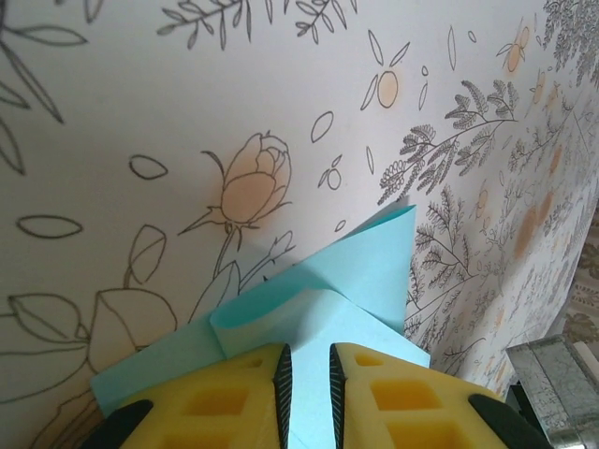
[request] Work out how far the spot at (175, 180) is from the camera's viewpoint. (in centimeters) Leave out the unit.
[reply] 6.1
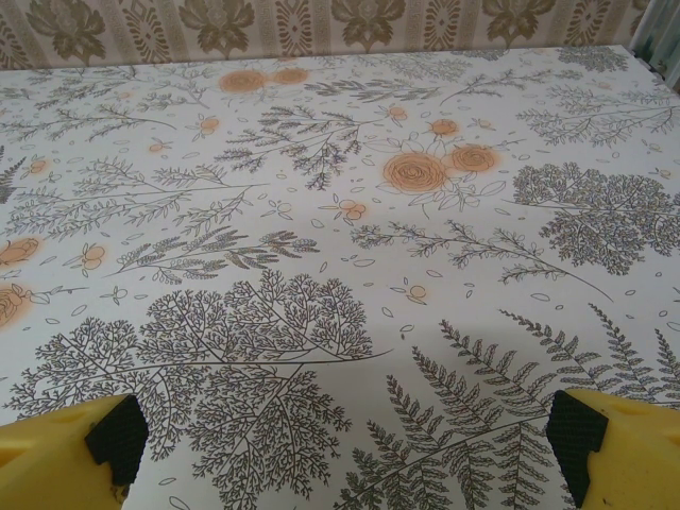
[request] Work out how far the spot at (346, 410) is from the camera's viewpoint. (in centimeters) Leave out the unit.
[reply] 16.8
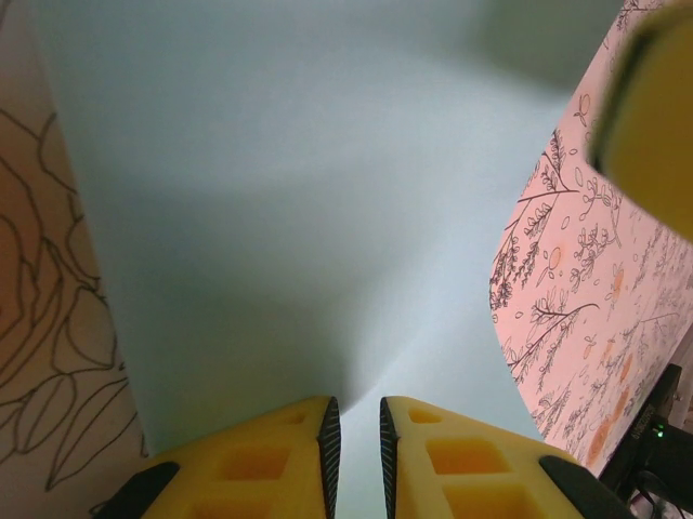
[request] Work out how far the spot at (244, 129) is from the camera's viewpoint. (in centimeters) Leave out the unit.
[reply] 6.4
